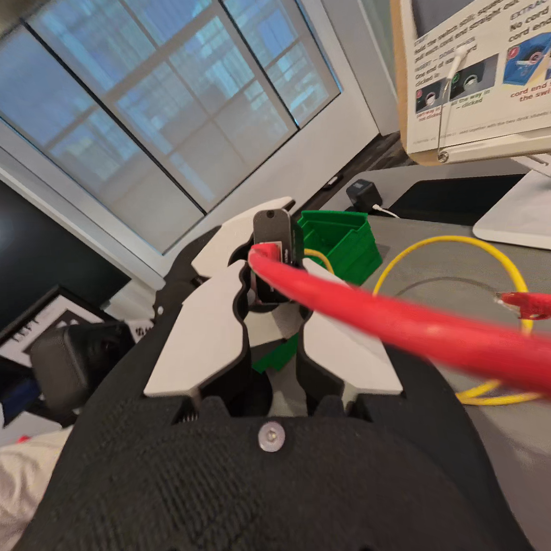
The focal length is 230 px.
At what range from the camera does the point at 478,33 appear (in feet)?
0.680

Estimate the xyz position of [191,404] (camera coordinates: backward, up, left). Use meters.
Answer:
(-0.063, -0.035, 0.023)

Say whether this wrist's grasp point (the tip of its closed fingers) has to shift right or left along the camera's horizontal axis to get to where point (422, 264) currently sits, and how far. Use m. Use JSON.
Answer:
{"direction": "right", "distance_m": 0.228}

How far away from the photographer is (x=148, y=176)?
8.134ft

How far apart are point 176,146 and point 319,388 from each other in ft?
9.879

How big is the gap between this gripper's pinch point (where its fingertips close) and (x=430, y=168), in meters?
0.561

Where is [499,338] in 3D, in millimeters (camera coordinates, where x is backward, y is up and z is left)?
(-46, -12, -45)

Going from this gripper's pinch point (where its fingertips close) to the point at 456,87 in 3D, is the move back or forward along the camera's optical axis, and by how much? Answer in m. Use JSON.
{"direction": "forward", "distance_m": 0.093}

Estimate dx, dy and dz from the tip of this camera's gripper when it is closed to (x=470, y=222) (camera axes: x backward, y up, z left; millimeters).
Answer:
(-208, 74, -299)

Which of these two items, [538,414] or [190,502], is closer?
[190,502]

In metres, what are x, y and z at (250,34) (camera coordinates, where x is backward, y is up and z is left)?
(-2.431, 2.536, 0.267)

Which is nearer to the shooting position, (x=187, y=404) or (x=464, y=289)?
(x=187, y=404)

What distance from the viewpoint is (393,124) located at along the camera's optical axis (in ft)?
9.470

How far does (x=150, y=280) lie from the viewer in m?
2.468

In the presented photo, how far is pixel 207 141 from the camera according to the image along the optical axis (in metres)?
2.577

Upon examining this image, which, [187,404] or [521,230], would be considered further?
[521,230]

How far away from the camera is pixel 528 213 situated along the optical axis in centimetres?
30.1

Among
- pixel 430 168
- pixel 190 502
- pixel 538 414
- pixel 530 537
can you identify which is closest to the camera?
pixel 190 502

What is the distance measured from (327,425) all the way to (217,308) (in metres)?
0.056

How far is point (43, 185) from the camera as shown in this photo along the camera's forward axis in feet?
6.984

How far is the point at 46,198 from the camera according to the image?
2.056 metres

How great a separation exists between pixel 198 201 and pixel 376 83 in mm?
2468

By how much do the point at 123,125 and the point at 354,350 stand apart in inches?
121.92

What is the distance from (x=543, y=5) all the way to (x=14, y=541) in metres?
0.692

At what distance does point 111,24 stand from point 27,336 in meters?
2.897

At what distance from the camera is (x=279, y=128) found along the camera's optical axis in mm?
2779

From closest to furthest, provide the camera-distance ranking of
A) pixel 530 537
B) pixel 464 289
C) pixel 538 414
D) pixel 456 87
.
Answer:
pixel 530 537 → pixel 538 414 → pixel 456 87 → pixel 464 289
